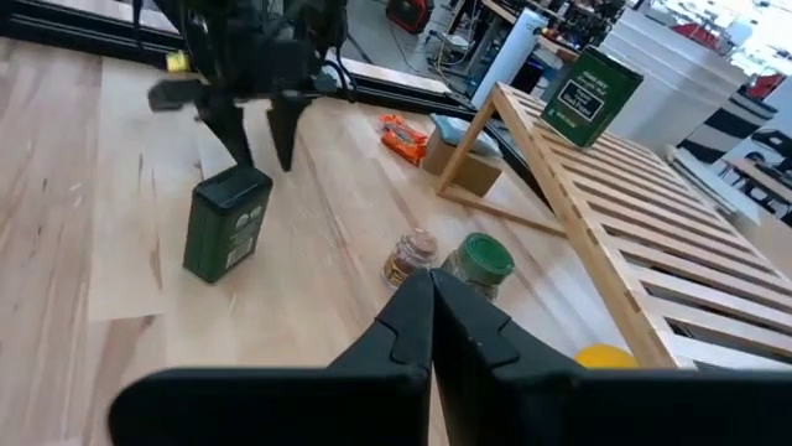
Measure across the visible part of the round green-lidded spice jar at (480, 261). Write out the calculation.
Physical span ≈ 4.2 cm
Opposite edges: (459, 246), (504, 278)
Apparent span = √((504 - 459)² + (278 - 246)²) = 55 px
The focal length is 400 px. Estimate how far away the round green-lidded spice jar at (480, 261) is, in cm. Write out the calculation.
Distance = focal length · physical span / apparent span = 400 · 4.2 / 55 = 30.5 cm
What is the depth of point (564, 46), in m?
2.69
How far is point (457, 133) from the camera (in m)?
0.57
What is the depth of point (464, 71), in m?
3.75
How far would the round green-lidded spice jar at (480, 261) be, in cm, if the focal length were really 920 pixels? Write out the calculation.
Distance = focal length · physical span / apparent span = 920 · 4.2 / 55 = 70.3 cm
